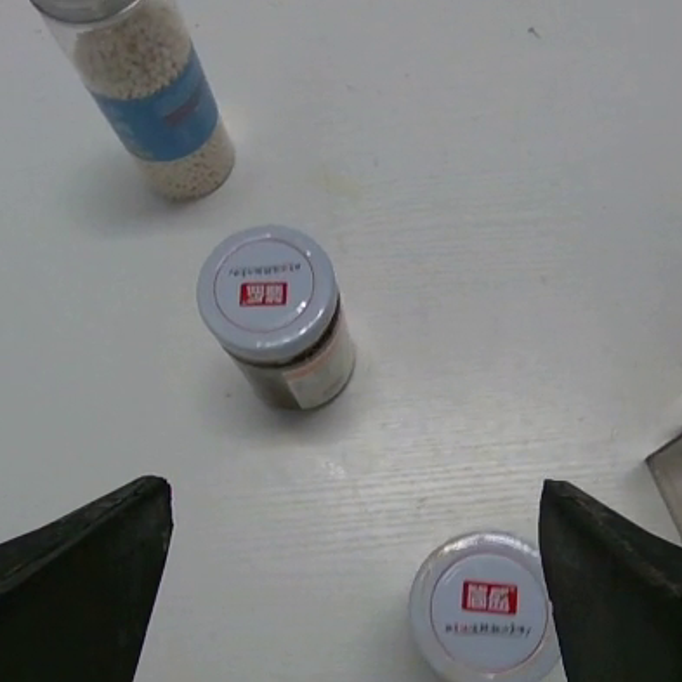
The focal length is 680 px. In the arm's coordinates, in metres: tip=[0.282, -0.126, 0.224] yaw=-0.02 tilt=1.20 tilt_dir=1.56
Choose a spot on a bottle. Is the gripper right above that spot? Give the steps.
Bottle: pixel (129, 42)
Going straight down, the gripper lands at: (377, 580)
Gap right in the image ≈ -0.110 m
Gap up in the image ≈ 0.225 m
Image right, in the arm's axes = (cos(yaw), sin(yaw)) = (cos(-0.02), sin(-0.02)) = (1.000, -0.020)
Image up, in the arm's axes = (-sin(yaw), cos(yaw)) = (0.020, 1.000)
Move = gap right * image right + gap up * image up = -0.110 * (1.000, -0.020) + 0.225 * (0.020, 1.000) = (-0.105, 0.227) m
Goal = tip + move = (0.282, -0.126) + (-0.105, 0.227) = (0.177, 0.101) m
Length of the move = sqrt((-0.105)^2 + 0.227^2) = 0.250 m
Lined up (within 0.02 m)? 0.250 >= 0.02, so no
